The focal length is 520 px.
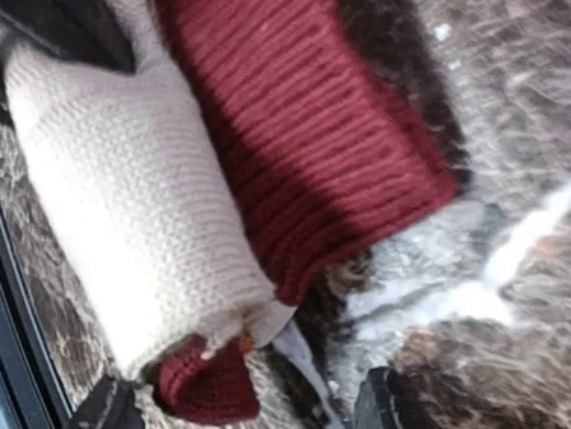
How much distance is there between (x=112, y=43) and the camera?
0.087 meters

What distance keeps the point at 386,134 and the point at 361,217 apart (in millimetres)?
14

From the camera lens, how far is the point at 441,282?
0.086 meters

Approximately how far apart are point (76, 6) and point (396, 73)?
56 millimetres

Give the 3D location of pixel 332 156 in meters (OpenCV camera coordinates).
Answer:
(0.008, -0.009, 0.083)

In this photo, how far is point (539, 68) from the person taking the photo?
73mm

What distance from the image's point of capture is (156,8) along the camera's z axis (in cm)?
10.1

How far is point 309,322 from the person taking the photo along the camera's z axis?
0.331 ft

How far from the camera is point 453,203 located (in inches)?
3.29

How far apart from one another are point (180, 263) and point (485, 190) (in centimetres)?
4.9

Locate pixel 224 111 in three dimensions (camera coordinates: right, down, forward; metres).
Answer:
(-0.011, -0.019, 0.092)

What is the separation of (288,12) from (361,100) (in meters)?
0.020

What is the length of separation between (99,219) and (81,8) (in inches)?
1.46

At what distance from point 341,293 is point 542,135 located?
4.6 centimetres

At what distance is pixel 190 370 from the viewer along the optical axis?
7.5 cm

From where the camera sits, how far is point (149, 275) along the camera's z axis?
74 millimetres

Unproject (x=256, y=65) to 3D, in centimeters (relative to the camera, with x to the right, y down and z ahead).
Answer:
(-0.5, -2.6, 8.8)

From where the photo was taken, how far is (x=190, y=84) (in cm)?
9.6
